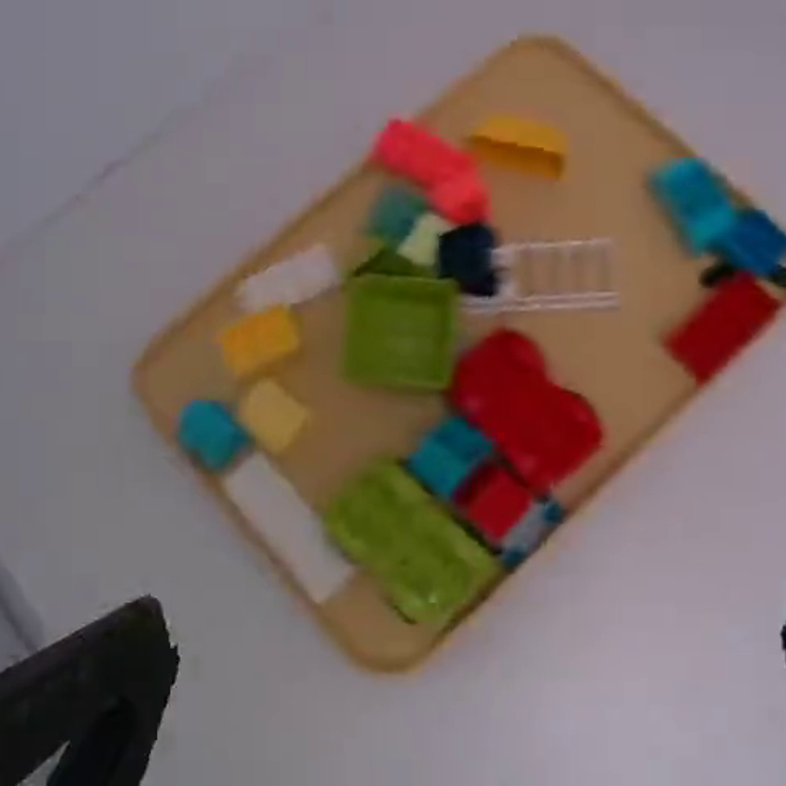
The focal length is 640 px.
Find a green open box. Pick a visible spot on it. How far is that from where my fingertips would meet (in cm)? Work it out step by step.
Where the fingertips would meet: at (482, 631), depth ≈ 9.5 cm
Green open box: at (402, 334), depth ≈ 37.7 cm
Forward = object depth − fingertip depth = 37.7 − 9.5 = 28.2 cm
Right of the fingertips ≈ -4.6 cm
Down from the fingertips ≈ -7.2 cm
Straight-line distance = √(forward² + right² + down²) = √(28.2² + (-4.6)² + (-7.2)²) = 29.5 cm
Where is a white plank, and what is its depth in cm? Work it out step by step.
Location: (289, 524)
Edge pixels: (238, 463), (340, 589)
Span in pixels = √((340 − 238)² + (589 − 463)²) = 162 px
True span ≈ 10.0 cm
Depth = focal length × true span / span in pixels = 640 × 10.0 / 162 = 39.5 cm
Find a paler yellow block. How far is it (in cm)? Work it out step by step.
Location: (275, 418)
Edge pixels: (252, 434), (292, 395)
Span in pixels = √((292 − 252)² + (434 − 395)²) = 56 px
True span ≈ 3.4 cm
Depth = focal length × true span / span in pixels = 640 × 3.4 / 56 = 38.9 cm
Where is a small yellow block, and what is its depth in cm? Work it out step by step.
Location: (261, 341)
Edge pixels: (223, 355), (298, 330)
Span in pixels = √((298 − 223)² + (355 − 330)²) = 79 px
True span ≈ 4.9 cm
Depth = focal length × true span / span in pixels = 640 × 4.9 / 79 = 39.7 cm
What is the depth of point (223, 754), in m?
0.365
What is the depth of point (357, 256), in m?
0.426
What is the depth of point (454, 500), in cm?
36.6
